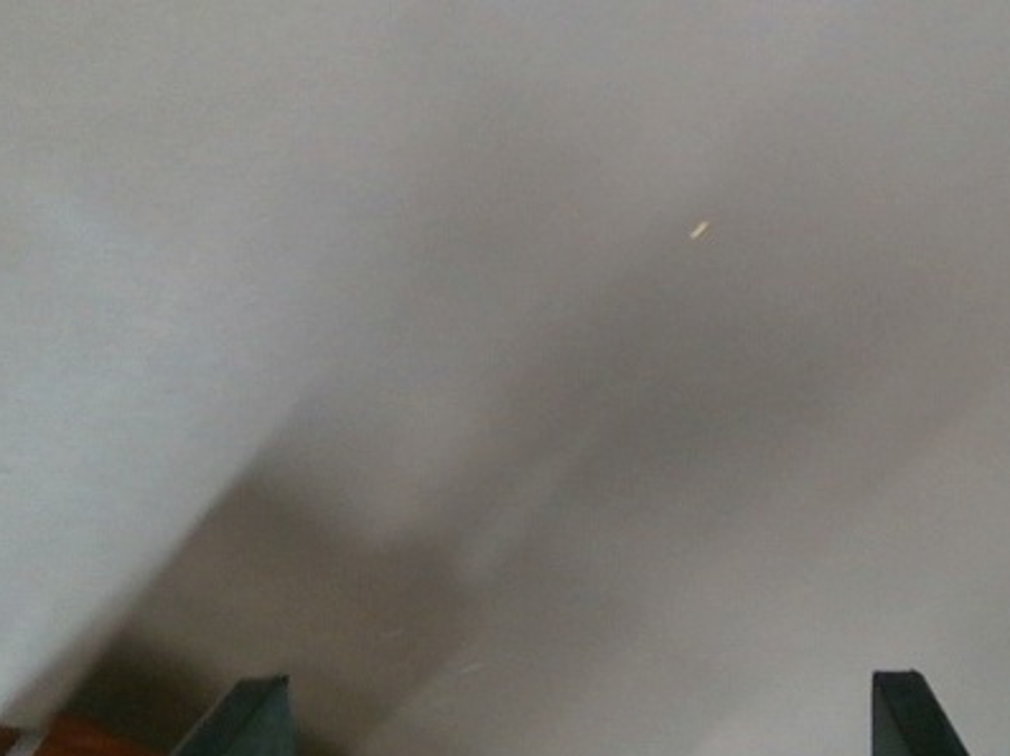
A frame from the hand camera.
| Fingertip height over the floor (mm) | 366 |
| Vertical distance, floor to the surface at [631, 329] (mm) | 0 |
